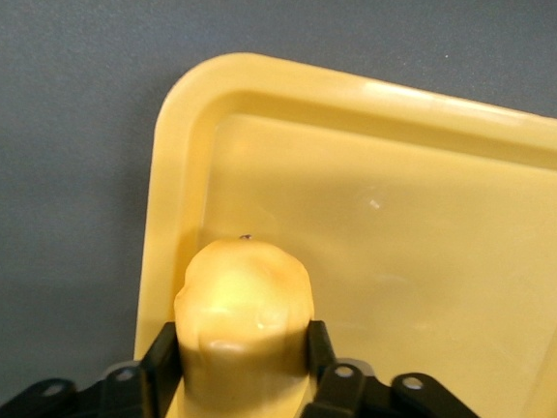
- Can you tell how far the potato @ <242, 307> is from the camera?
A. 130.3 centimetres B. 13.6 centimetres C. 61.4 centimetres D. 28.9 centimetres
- B
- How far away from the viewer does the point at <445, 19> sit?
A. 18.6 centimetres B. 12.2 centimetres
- A
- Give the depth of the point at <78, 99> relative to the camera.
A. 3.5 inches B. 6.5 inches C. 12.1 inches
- B
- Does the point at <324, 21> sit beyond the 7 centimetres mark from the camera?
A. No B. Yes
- B
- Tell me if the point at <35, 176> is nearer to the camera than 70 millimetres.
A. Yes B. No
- B
